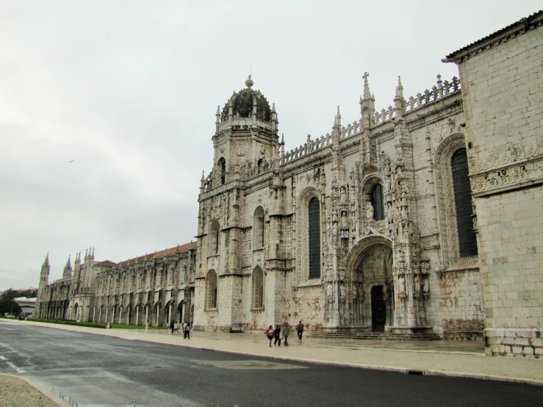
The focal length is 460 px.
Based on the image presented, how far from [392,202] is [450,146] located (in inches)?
174

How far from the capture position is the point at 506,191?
16359 millimetres

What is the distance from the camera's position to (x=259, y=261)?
1460 inches

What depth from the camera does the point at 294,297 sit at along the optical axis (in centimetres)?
3369

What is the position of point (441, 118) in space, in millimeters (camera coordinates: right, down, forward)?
(9649, -4804, 25844)

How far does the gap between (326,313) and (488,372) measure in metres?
18.2

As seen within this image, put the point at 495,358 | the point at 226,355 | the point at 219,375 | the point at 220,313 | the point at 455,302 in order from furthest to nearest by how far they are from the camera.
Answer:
the point at 220,313 → the point at 455,302 → the point at 226,355 → the point at 495,358 → the point at 219,375

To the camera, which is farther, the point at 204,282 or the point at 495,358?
the point at 204,282

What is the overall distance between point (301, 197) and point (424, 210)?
11104 millimetres

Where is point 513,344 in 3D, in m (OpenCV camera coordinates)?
(8.02, 4.68, 15.11)

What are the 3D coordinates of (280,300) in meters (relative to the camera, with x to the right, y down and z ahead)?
(0.66, 7.20, 34.00)

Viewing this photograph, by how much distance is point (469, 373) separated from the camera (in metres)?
11.4

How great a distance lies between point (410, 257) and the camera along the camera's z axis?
24891mm

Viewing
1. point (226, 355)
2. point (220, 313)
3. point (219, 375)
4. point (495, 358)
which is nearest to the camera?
point (219, 375)

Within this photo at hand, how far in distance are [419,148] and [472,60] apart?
28.1 feet

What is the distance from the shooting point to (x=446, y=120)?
84.1ft

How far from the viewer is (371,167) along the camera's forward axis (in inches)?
1163

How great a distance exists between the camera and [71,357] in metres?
16.6

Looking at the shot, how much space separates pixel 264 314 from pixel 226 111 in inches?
821

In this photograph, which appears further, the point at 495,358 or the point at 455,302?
the point at 455,302

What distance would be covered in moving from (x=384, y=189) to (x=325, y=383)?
18.4 meters

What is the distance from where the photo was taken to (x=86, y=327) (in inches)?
2067

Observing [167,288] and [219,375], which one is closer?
[219,375]
